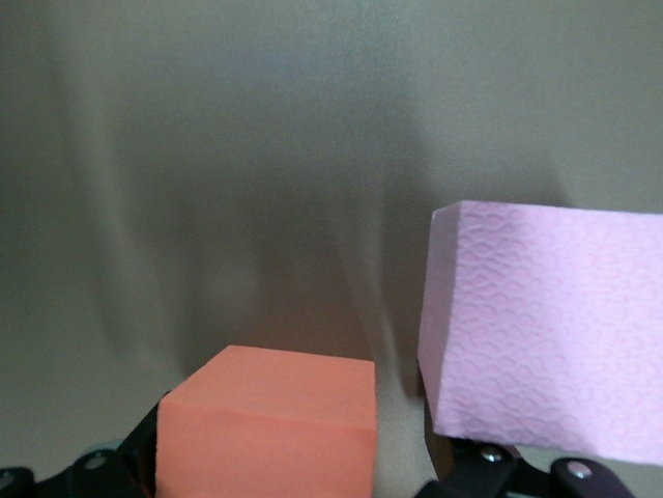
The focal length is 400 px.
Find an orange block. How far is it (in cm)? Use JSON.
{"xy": [265, 422], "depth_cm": 10.2}
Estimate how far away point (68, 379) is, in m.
0.172
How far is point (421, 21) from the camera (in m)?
0.153
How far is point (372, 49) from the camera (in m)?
0.156
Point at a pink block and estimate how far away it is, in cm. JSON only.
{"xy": [542, 332], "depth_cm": 9.5}
